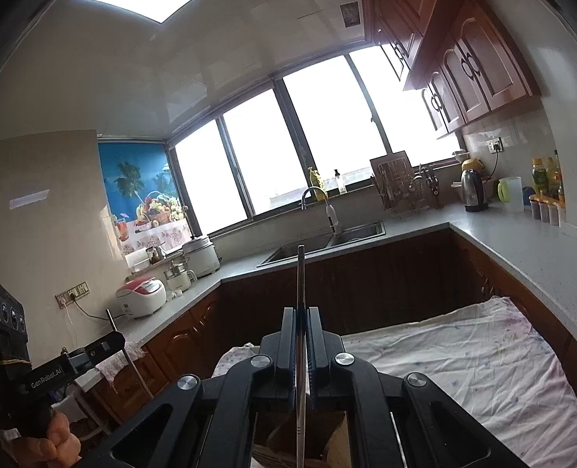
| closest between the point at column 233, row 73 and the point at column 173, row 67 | The point at column 173, row 67 |
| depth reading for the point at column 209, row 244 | 1.7 m |
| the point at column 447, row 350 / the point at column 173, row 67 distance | 1.8 m |
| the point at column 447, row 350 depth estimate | 0.3 m |
